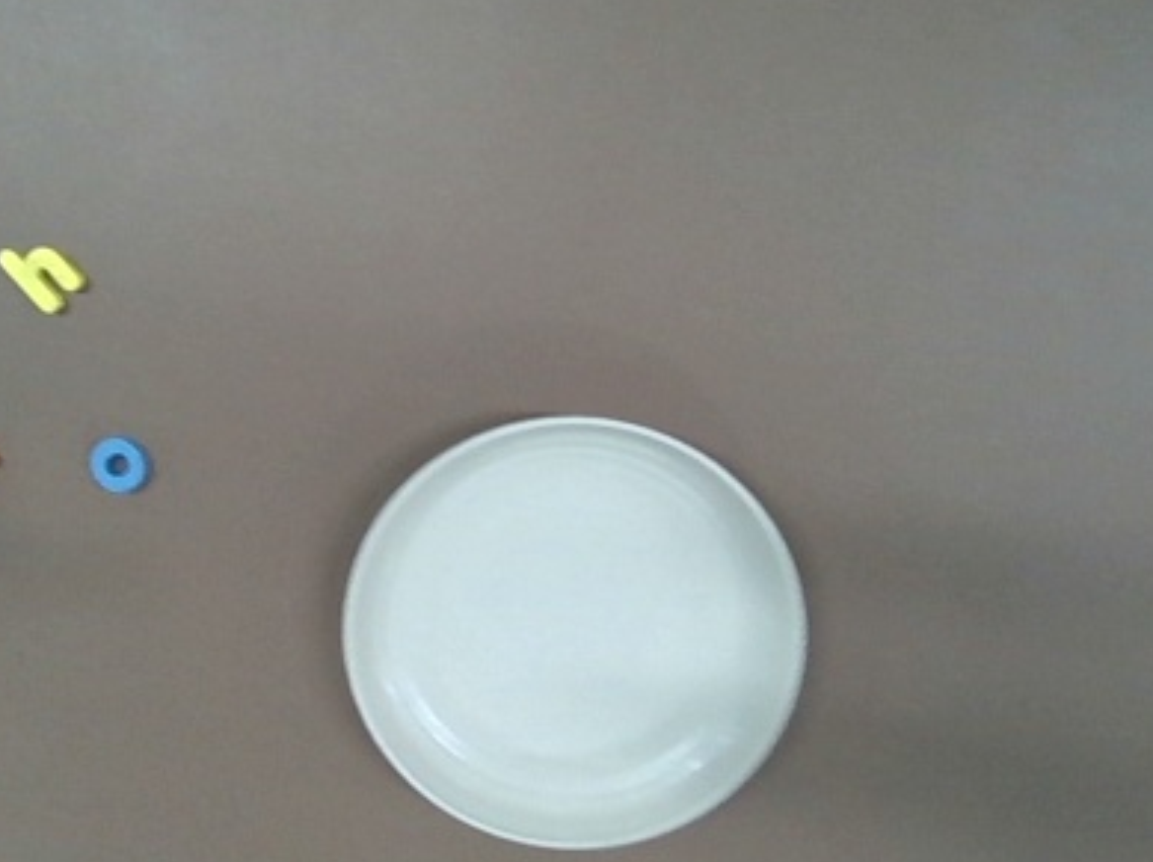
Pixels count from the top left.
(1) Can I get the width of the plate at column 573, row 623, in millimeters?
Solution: 200
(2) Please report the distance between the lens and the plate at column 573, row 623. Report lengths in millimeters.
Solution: 516
